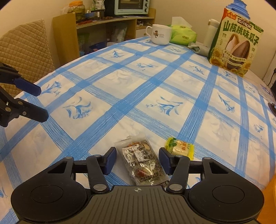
Relative to the camera, is the small yellow-green snack packet at (180, 148) farther off than the white mug at (160, 34)?
=> no
Relative to the camera, is point (145, 9) farther off than point (169, 49)?
=> yes
Relative to the camera, is point (116, 54) farther off than the grey cloth at (198, 48)?
=> no
Relative to the camera, is point (236, 144) farther off than the green tissue pack at (183, 34)?
=> no
Relative to the camera, is point (108, 49) farther off than point (52, 45)?
=> no
Depth to point (162, 33), please.
=> Point (162, 33) sits about 426 mm away.
The green tissue pack at (183, 34) and the white mug at (160, 34): distance?
=> The distance is about 139 mm.
If I drew a straight line from the small yellow-green snack packet at (180, 148) to the grey cloth at (198, 48), how long would it be?
=> Close to 474 mm.
